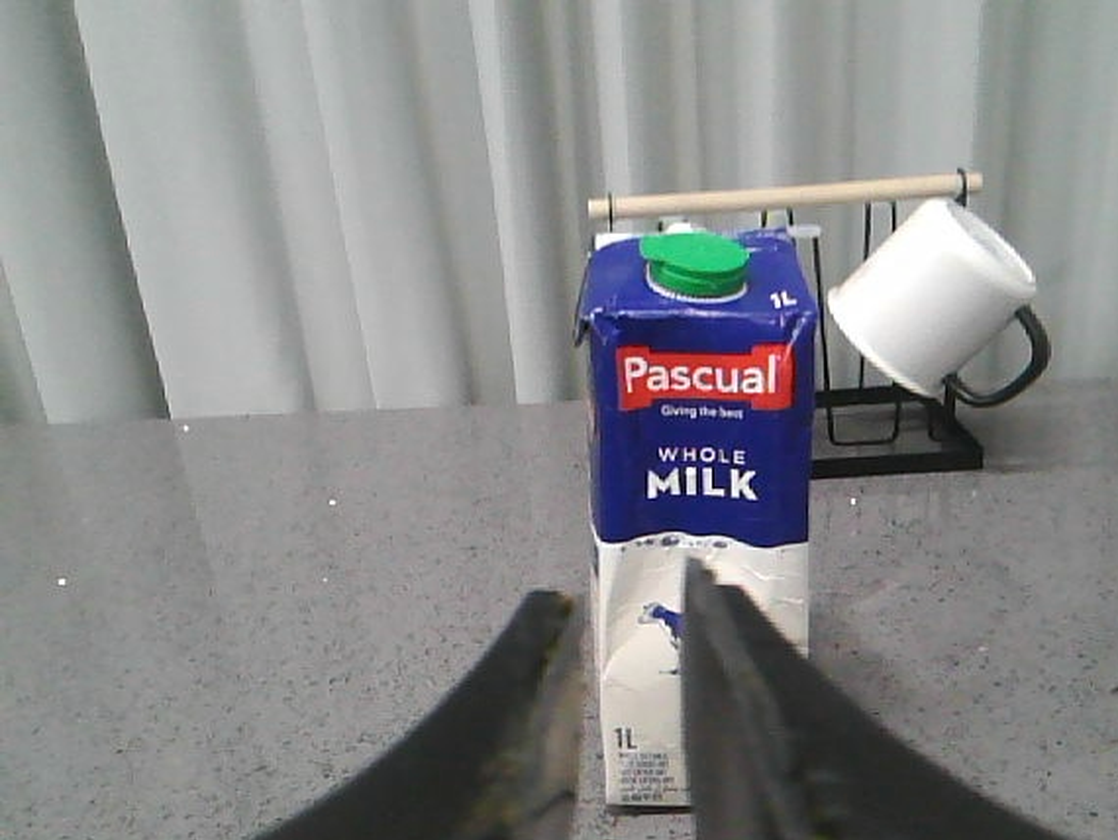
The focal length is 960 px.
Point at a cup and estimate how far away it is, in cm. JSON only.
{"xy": [944, 283], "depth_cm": 54.2}
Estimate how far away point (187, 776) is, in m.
0.396
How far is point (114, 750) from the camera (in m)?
0.415
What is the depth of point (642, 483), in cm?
31.0
